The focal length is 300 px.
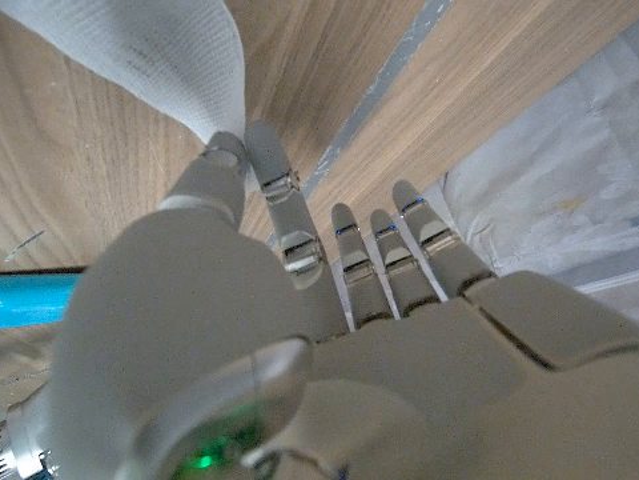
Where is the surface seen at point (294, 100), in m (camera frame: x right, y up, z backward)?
(-0.014, 0.074, -0.175)

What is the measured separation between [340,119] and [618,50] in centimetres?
30.5

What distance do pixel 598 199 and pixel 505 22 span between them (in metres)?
0.23

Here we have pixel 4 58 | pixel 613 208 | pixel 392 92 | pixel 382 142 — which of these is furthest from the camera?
pixel 613 208

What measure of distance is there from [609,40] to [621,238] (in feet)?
0.59

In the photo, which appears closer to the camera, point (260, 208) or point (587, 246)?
point (260, 208)

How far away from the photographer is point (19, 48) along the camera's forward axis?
0.335 ft

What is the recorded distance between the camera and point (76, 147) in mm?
142

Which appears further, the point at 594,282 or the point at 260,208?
the point at 594,282

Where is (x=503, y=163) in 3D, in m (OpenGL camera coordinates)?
(0.241, 0.092, -0.377)

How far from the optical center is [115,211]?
195 millimetres

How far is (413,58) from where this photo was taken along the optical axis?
0.18 metres

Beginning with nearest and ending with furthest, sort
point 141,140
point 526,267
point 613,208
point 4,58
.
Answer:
point 4,58, point 141,140, point 613,208, point 526,267

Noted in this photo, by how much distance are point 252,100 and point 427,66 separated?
0.12m

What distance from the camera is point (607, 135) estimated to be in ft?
0.96

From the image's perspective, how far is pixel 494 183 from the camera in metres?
0.39

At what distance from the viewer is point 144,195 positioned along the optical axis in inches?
7.58

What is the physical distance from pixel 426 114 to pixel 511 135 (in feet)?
0.62

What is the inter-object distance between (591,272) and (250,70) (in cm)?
39.2

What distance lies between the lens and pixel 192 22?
0.11 m

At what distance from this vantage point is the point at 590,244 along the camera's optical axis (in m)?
0.31

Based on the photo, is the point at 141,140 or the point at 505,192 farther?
the point at 505,192

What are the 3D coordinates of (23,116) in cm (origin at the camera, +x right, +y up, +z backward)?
(-11.4, 4.4, -12.1)
